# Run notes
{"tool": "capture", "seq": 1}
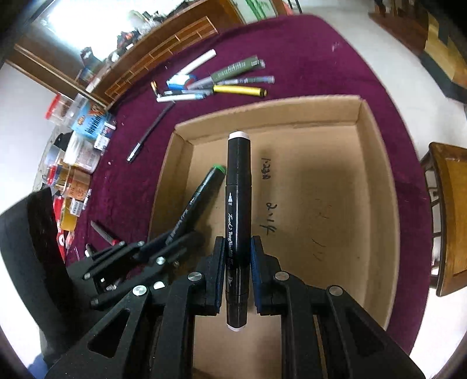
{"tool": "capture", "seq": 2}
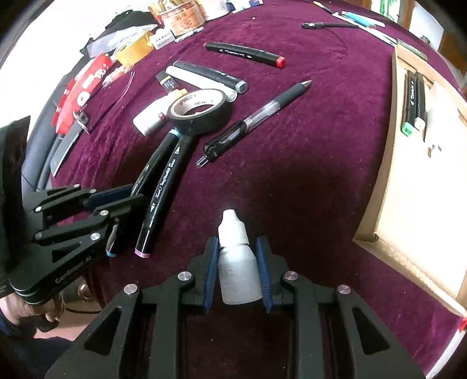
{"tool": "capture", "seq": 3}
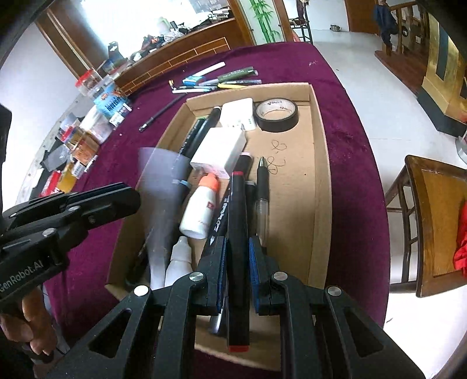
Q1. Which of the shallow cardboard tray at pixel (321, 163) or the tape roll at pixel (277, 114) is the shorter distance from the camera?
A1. The shallow cardboard tray

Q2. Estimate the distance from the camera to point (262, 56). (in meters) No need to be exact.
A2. 0.36m

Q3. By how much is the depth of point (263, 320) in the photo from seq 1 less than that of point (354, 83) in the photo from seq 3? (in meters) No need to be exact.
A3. 1.12m

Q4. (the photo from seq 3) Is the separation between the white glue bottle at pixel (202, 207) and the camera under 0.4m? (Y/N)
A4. Y

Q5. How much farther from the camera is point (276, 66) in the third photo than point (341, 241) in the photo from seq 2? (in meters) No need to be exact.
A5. 0.20m

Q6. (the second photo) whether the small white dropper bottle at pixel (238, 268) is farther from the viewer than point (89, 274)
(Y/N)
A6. N

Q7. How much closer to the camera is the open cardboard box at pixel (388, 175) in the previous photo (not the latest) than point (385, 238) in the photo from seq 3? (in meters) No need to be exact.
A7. 0.04m

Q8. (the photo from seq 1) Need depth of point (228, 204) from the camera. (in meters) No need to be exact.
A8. 0.11m

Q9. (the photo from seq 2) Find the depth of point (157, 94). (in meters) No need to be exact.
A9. 0.21m

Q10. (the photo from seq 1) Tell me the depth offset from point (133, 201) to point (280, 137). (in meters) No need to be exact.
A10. -0.09m

